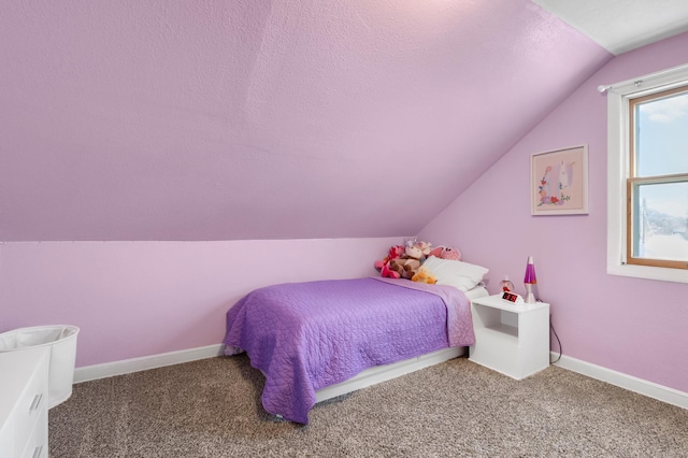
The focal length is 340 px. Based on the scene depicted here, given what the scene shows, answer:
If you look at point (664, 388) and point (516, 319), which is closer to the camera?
point (664, 388)

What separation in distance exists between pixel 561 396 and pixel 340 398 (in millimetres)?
1427

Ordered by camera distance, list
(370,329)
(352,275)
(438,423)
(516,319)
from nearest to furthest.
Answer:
(438,423) → (370,329) → (516,319) → (352,275)

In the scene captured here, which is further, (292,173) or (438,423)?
(292,173)

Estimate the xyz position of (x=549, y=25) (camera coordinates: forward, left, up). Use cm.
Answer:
(194, -119, 117)

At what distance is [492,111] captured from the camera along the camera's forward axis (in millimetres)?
2479

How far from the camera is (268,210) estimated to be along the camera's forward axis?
268 centimetres

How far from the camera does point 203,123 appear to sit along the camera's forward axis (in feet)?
6.00

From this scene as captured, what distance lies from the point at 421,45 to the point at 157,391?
8.70 feet

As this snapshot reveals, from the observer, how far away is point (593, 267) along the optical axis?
2.46 m

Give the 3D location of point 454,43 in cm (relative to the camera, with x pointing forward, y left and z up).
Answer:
(187, -61, 103)

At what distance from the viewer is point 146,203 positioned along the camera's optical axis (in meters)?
2.23

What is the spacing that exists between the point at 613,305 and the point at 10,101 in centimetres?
363

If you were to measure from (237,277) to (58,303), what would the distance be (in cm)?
120

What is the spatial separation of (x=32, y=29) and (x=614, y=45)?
3141 millimetres

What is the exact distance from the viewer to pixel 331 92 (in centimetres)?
192

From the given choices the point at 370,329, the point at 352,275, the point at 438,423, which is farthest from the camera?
the point at 352,275

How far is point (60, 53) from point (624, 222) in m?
3.32

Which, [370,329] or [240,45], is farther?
[370,329]

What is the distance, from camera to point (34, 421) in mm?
1333

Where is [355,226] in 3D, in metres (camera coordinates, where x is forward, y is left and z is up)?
(3.34, -0.11, 0.03)

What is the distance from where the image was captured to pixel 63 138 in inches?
66.0

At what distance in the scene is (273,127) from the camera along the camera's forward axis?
78.7 inches
